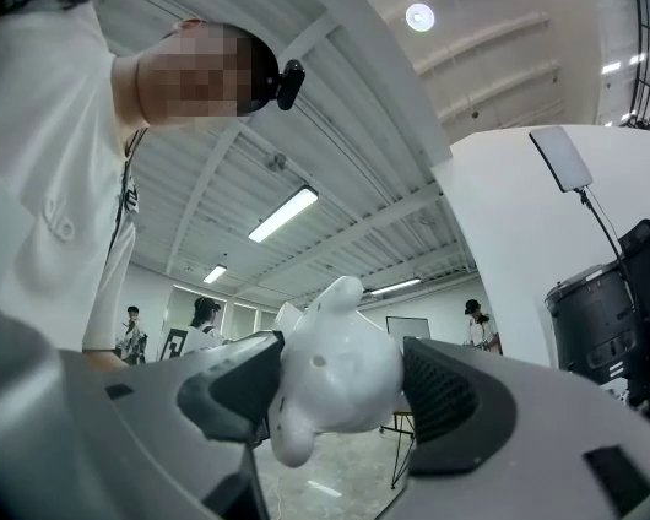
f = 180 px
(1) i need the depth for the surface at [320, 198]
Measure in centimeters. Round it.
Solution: 227 cm
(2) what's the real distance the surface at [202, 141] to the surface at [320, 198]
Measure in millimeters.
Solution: 1483 mm
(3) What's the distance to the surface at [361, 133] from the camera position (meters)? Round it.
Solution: 1.49 m
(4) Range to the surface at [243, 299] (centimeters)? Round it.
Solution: 522 cm
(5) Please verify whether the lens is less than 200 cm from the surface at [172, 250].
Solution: no
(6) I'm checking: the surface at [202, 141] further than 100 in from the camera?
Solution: no
